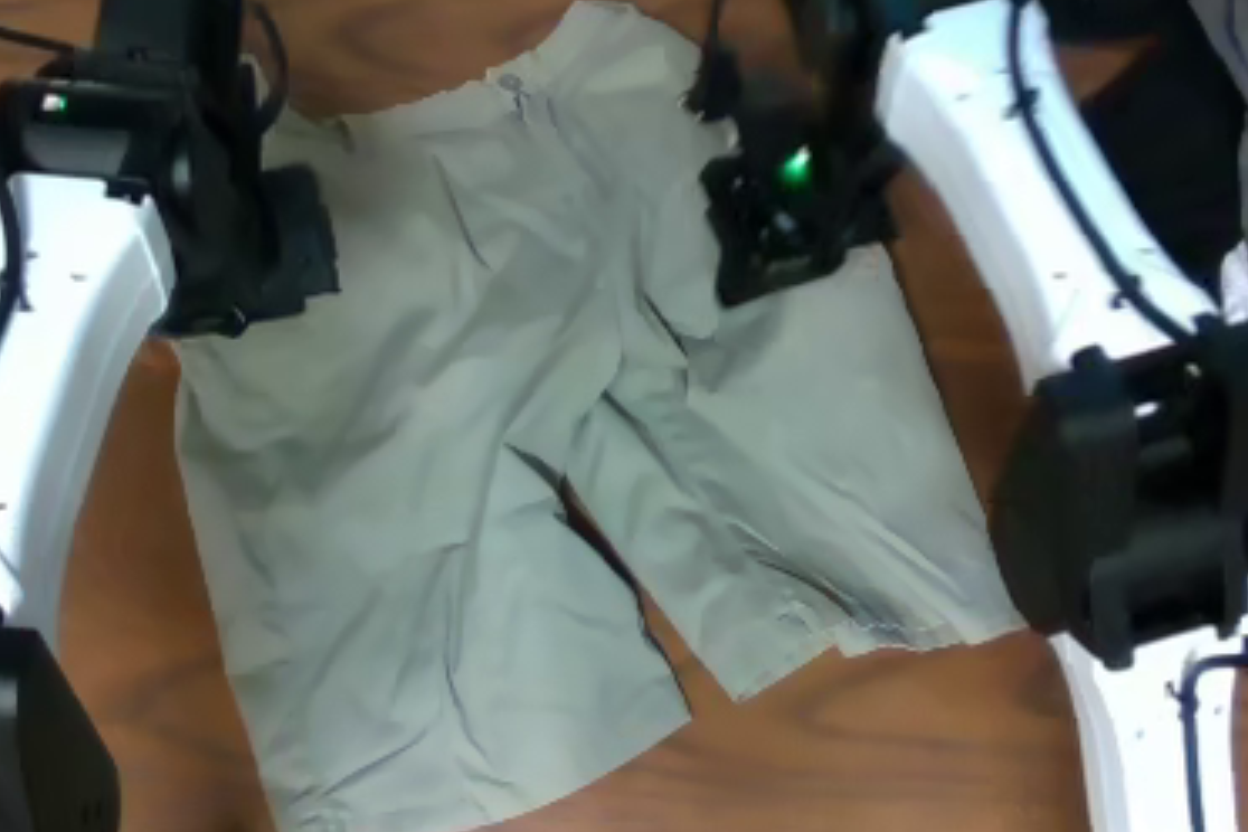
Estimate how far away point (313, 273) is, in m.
0.733
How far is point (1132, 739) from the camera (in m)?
0.623
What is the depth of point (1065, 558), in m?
0.575
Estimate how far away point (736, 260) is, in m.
0.808
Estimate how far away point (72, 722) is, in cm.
46.9
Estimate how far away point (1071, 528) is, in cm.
56.7
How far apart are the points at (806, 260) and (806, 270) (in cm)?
1.3
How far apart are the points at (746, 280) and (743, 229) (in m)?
0.028
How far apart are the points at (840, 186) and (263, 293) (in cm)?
29.1
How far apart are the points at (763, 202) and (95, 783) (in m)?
0.472
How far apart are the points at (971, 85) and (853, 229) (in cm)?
19.9
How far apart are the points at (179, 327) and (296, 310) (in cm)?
5.7
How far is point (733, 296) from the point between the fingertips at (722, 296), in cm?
1.9
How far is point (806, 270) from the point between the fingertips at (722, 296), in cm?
8.9
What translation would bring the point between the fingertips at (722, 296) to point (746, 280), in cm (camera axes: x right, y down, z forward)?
0.2, 0.2, -9.6
